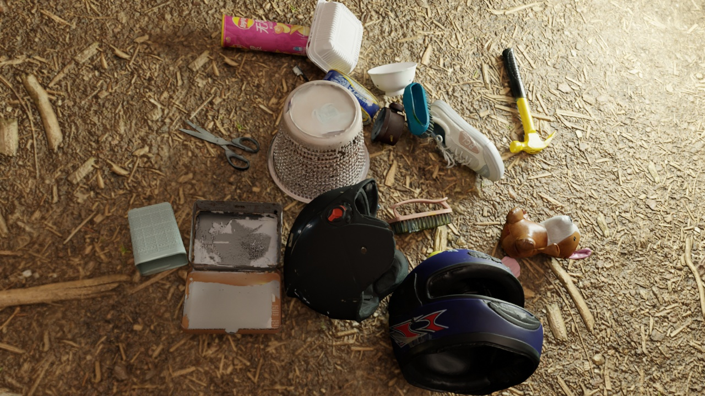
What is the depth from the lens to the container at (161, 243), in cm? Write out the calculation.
Edges: (148, 205), (164, 270)
Real size across the view ≈ 12.8 cm
Apparent size = √((164 − 148)² + (270 − 205)²) = 67 px
Focal length ≈ 510 px
Distance from the camera = focal length × real size ÷ apparent size = 510 × 12.8 ÷ 67 = 97.4 cm
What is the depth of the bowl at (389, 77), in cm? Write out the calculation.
Edges: (367, 72), (417, 64)
Real size across the view ≈ 12.1 cm
Apparent size = √((417 − 367)² + (72 − 64)²) = 51 px
Distance from the camera = focal length × real size ÷ apparent size = 510 × 12.1 ÷ 51 = 121.0 cm
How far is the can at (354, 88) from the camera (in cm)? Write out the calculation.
Edges: (329, 70), (373, 118)
Real size across the view ≈ 15.0 cm
Apparent size = √((373 − 329)² + (118 − 70)²) = 65 px
Distance from the camera = focal length × real size ÷ apparent size = 510 × 15.0 ÷ 65 = 117.7 cm
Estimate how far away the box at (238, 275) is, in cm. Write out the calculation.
Edges: (231, 201), (231, 333)
Real size across the view ≈ 25.3 cm
Apparent size = 333 − 201 = 132 px
Distance from the camera = focal length × real size ÷ apparent size = 510 × 25.3 ÷ 132 = 97.8 cm
